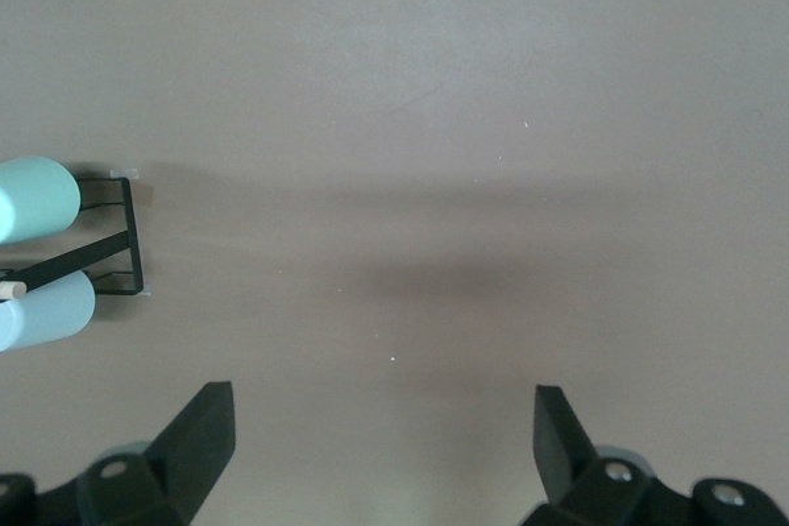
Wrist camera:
(1) What planar move lines the claw up with the mint cup, no forward motion?
Solution: 30.8 centimeters to the left, 4.0 centimeters up.
(2) how far ahead along the gripper direction is the mint cup
Solution: 26.3 centimeters.
